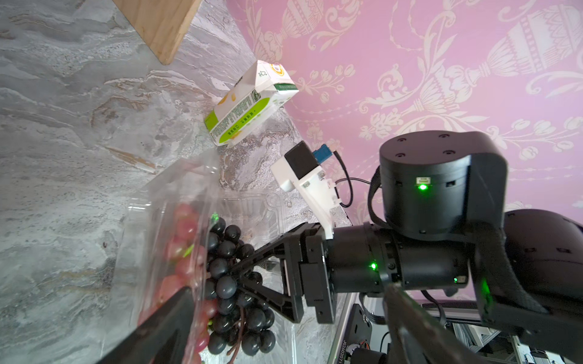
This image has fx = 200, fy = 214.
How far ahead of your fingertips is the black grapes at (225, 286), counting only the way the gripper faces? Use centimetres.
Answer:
It's 7.5 centimetres.
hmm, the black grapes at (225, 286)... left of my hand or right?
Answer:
Confirmed: left.
